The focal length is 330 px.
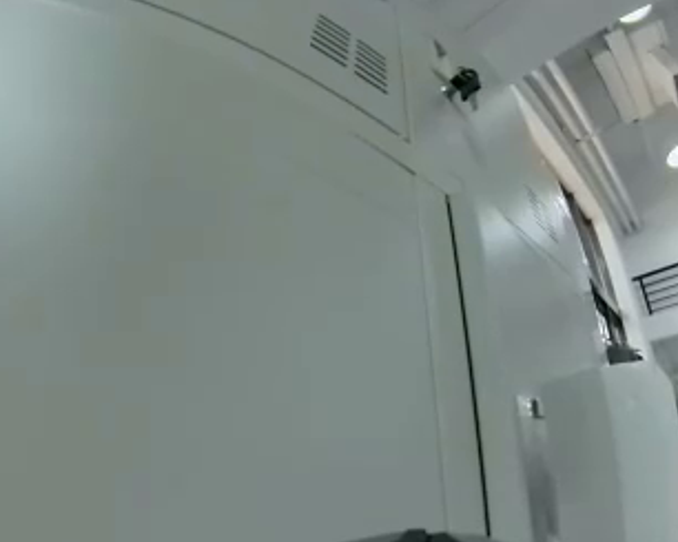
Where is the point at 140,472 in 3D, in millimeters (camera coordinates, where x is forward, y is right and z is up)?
(74, -54, -47)

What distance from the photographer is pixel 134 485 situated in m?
0.071

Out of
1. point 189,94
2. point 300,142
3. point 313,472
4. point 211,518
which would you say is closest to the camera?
point 211,518

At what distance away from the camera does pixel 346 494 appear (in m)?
0.098

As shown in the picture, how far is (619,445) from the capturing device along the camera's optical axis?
22.8 centimetres

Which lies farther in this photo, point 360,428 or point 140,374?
point 360,428

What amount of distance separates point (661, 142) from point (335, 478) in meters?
6.158

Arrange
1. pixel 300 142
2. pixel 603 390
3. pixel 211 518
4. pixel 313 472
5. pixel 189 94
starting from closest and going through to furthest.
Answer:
1. pixel 211 518
2. pixel 313 472
3. pixel 189 94
4. pixel 300 142
5. pixel 603 390

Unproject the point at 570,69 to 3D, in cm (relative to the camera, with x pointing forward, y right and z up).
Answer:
(336.4, 255.5, 266.0)

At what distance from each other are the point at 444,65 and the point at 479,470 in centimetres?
41.7

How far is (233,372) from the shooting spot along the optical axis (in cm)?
10.1

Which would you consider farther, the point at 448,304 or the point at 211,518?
the point at 448,304

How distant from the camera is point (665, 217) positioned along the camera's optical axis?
13.079 ft

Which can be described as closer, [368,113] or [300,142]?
[300,142]

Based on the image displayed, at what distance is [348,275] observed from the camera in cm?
14.5

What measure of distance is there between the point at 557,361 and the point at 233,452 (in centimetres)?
26.7

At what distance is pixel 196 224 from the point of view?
117 millimetres

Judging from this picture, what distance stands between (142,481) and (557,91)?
4753 millimetres

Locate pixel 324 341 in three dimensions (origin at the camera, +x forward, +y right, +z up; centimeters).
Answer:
(12.3, -0.6, -2.6)

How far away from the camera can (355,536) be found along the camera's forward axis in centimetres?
9.0

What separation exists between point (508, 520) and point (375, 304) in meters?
0.139

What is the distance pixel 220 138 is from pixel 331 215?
0.183 ft

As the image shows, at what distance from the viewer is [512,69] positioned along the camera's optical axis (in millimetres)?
1245
